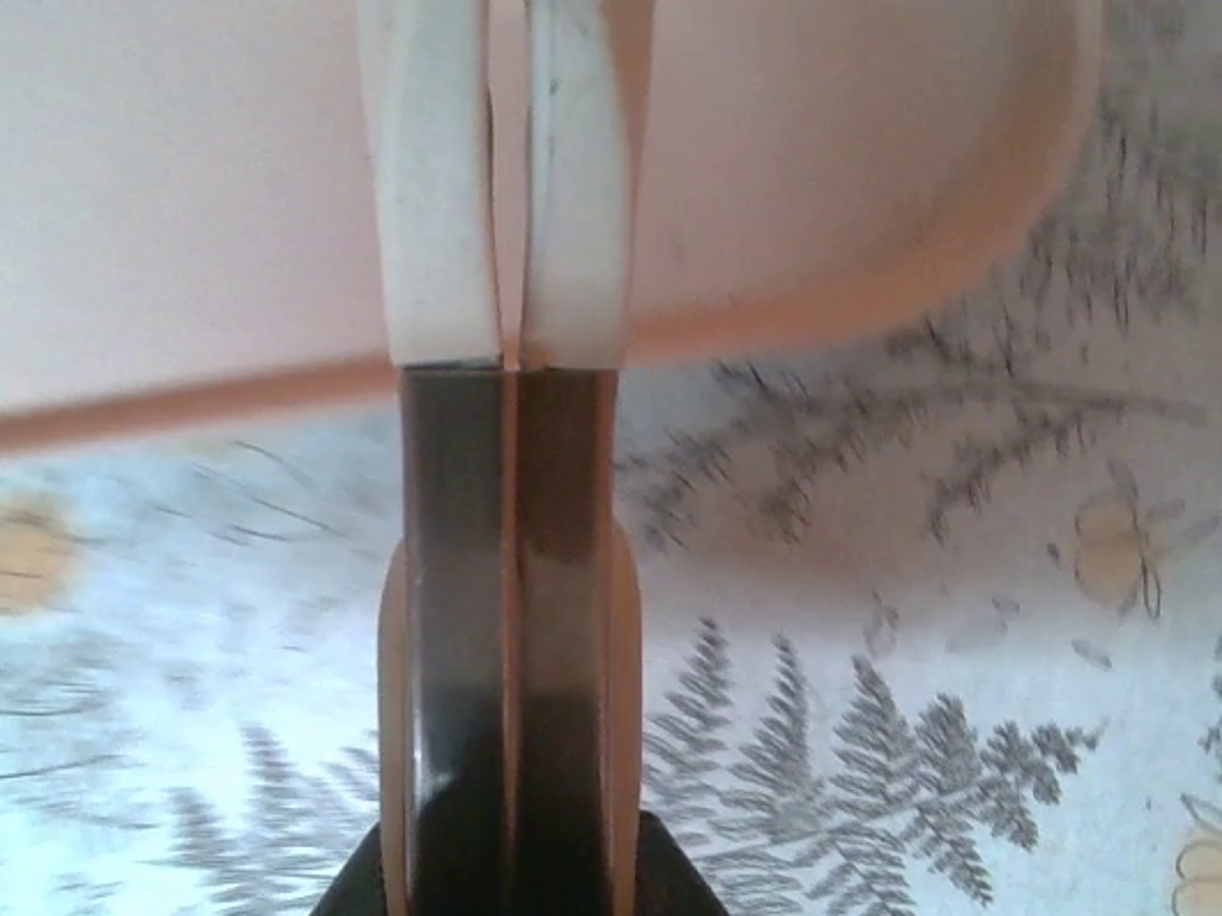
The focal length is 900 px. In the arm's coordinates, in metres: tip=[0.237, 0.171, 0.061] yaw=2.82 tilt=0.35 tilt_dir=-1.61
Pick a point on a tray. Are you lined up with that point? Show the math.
Tray: at (49, 208)
Spot straight below the gripper: (507, 860)
Gap right in the picture ≈ -0.076 m
Gap up in the picture ≈ 0.083 m
Picture right, in the arm's axes = (cos(yaw), sin(yaw)) = (cos(2.82), sin(2.82)) = (-0.949, 0.316)
Picture up, in the arm's axes = (-sin(yaw), cos(yaw)) = (-0.316, -0.949)
Move = gap right · picture right + gap up · picture up = -0.076 · (-0.949, 0.316) + 0.083 · (-0.316, -0.949) = (0.046, -0.103) m
New position = tip + move = (0.237, 0.171) + (0.046, -0.103) = (0.283, 0.068) m
Length of the move = √(0.046² + (-0.103)²) = 0.113 m
Lined up (within 0.02 m)? 0.113 ≥ 0.02, so no
